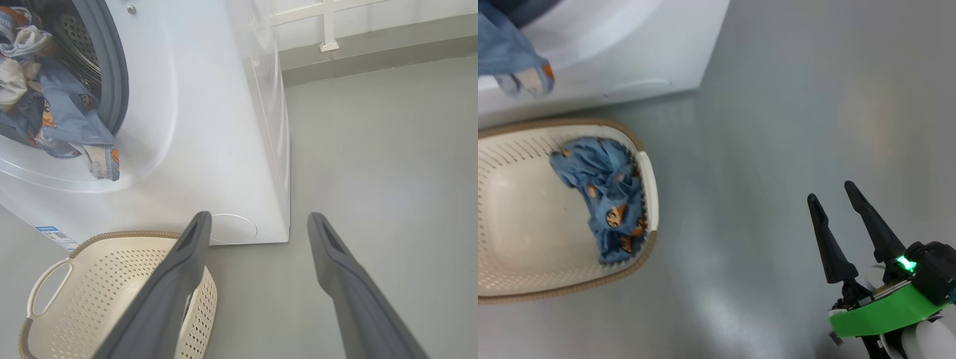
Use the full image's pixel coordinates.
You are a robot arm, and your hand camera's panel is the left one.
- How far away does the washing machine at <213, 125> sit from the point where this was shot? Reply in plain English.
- Approximately 0.317 meters.
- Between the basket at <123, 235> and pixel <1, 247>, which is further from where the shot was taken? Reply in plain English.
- I'd go with pixel <1, 247>.
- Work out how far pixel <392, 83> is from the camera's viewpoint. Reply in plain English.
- I'd estimate 0.841 meters.
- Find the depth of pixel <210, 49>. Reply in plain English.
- About 0.258 meters from the camera.
